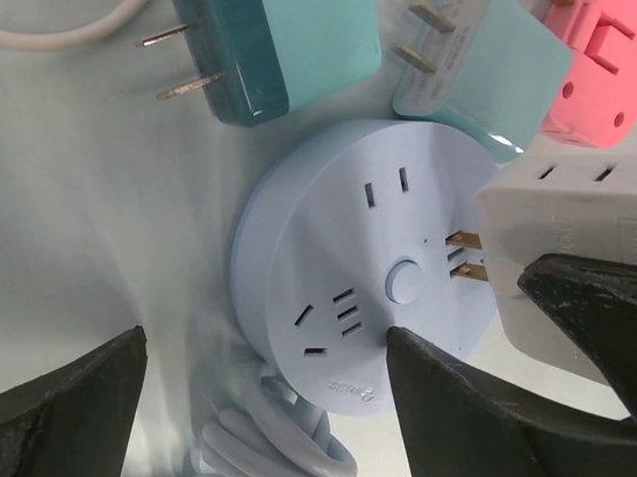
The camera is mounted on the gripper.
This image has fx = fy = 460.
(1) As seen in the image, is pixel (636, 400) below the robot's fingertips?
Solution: yes
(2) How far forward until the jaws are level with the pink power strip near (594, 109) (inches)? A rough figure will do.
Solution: 3 inches
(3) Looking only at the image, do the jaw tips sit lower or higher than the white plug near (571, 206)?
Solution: lower
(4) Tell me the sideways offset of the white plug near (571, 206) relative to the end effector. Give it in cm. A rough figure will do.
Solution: right: 7 centimetres
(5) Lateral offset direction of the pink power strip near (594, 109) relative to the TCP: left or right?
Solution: right
